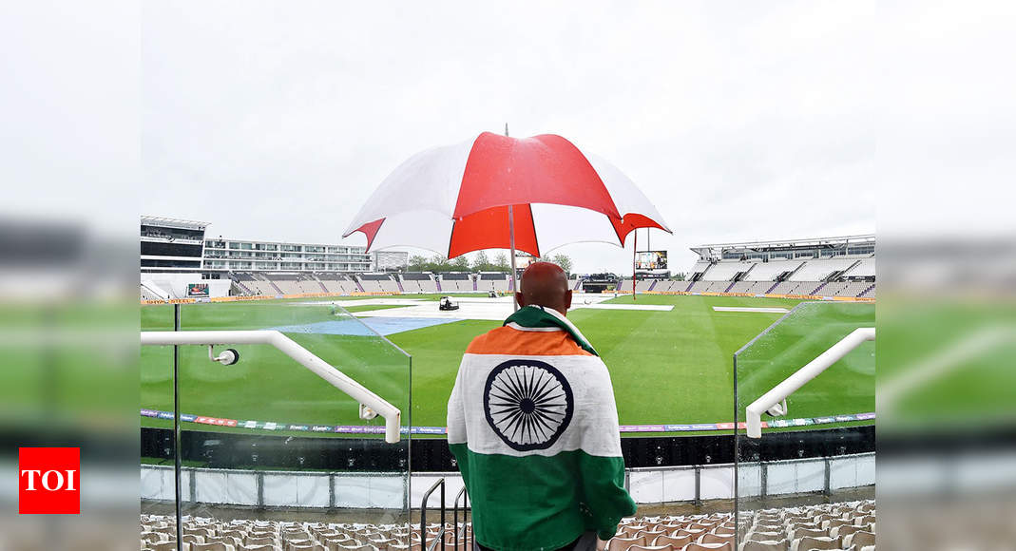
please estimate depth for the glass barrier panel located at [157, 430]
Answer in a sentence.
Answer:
It's 2.29 meters away.
